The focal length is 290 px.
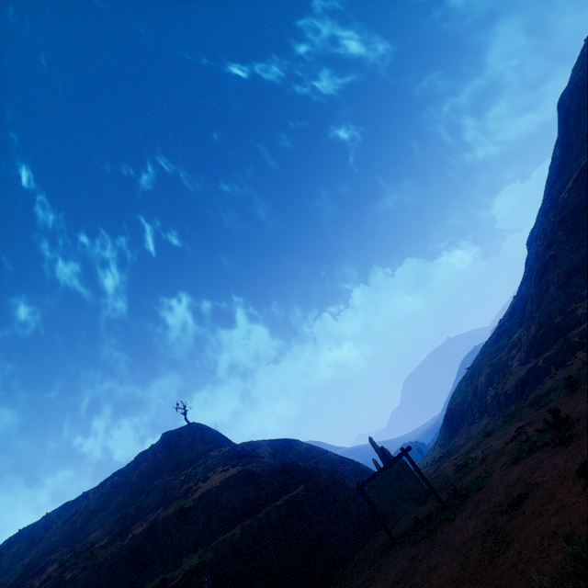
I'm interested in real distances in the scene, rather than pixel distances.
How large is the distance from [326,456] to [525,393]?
2411 cm

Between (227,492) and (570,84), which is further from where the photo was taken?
(570,84)

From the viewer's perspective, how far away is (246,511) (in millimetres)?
16281

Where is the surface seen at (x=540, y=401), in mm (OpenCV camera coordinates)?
(14841, 6439, 17688)

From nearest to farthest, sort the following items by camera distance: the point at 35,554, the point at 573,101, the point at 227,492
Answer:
the point at 227,492 < the point at 35,554 < the point at 573,101

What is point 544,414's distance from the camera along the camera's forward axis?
13641 millimetres

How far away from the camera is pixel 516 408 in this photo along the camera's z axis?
2091 cm

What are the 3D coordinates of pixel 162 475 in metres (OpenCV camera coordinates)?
(-14.67, 20.19, 32.72)

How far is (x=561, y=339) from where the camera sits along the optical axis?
805 inches

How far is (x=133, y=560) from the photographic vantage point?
15953 mm

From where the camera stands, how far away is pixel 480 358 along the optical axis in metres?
44.2

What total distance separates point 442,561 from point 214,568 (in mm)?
9793

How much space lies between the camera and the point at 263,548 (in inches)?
490

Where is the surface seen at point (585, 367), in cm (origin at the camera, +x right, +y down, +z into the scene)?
(1533, 389, 1545)

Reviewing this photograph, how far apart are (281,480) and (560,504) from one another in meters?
16.6

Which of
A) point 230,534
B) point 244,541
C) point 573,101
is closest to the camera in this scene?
point 244,541

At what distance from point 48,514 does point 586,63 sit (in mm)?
83815

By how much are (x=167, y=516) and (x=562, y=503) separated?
65.2ft

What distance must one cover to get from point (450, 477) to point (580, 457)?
33.4 feet

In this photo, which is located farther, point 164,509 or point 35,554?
point 35,554

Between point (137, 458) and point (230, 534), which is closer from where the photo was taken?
point (230, 534)

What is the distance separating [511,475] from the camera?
8859 mm

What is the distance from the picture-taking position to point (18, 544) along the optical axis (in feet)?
114
